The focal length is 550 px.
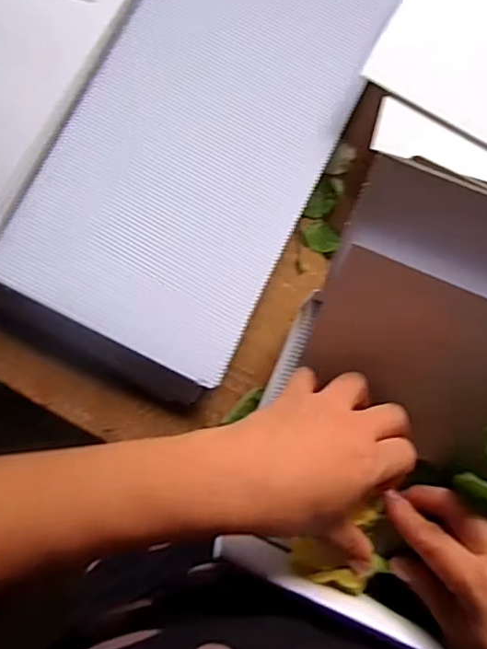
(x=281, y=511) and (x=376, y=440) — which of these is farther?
(x=376, y=440)

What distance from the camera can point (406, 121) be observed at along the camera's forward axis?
43.8 cm

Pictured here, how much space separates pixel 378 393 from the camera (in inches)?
13.96

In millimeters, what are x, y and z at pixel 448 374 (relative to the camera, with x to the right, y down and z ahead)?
(131, 30, 353)

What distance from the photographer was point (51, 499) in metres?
0.246

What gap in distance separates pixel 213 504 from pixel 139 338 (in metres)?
0.233

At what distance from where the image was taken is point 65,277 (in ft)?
1.537

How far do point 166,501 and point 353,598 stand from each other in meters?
0.142

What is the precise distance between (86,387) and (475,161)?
37.8cm

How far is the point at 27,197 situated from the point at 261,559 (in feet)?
1.108

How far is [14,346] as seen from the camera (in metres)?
0.481

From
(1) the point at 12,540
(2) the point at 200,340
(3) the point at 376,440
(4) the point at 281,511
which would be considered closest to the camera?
(1) the point at 12,540

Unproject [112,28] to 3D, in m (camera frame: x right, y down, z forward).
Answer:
(-0.116, -0.264, 0.462)

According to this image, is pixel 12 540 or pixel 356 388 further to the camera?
pixel 356 388

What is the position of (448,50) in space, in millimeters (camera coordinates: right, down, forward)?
(178, -238, 444)

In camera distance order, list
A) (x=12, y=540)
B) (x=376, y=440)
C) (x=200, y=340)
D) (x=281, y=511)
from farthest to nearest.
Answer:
(x=200, y=340), (x=376, y=440), (x=281, y=511), (x=12, y=540)

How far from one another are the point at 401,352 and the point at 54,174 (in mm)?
324

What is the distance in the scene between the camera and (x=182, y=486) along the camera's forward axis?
0.259m

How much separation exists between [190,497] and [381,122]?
332 mm

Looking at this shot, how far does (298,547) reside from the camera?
0.336 m

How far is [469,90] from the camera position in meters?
0.444

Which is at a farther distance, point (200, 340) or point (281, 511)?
point (200, 340)

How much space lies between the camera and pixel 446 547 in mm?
308
